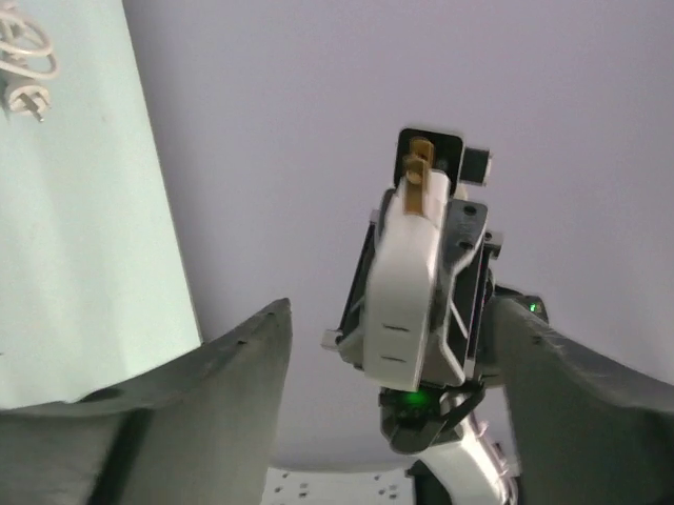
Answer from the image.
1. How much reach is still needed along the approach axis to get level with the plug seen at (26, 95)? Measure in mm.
289 millimetres from the fingertips.
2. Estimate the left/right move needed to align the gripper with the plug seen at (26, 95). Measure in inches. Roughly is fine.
About 13 inches to the left, I think.
